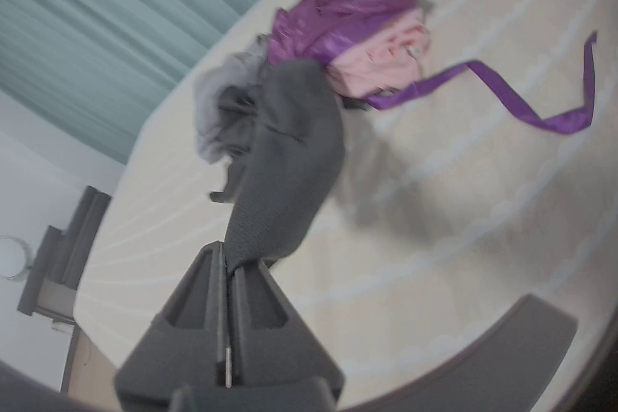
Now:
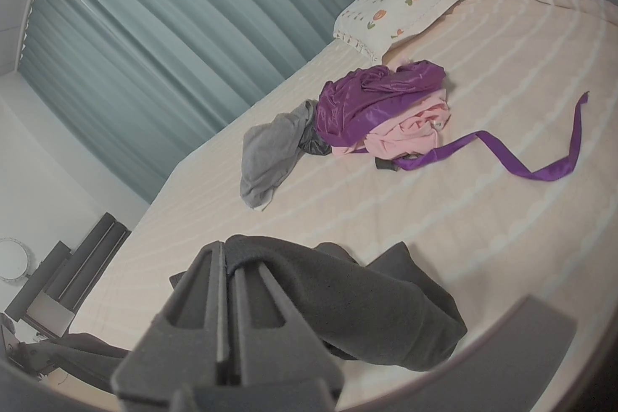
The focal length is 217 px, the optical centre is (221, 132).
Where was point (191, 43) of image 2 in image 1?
out of view
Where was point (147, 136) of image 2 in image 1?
[110, 100]
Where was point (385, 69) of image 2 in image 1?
out of view
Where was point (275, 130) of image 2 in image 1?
[225, 74]
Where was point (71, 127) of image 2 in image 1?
[33, 108]
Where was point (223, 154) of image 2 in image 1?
[184, 107]
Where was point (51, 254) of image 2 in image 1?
[45, 240]
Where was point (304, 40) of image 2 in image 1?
out of view
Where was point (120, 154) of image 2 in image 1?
[88, 124]
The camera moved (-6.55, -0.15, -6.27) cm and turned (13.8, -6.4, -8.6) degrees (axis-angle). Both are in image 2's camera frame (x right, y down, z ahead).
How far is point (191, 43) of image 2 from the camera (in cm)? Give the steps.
Same point in image 1: out of view, so can't triangulate
Depth: about 161.2 cm
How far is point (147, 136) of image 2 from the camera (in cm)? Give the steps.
Same point in image 1: (110, 100)
Lens distortion: too large to triangulate
Depth: about 223.2 cm
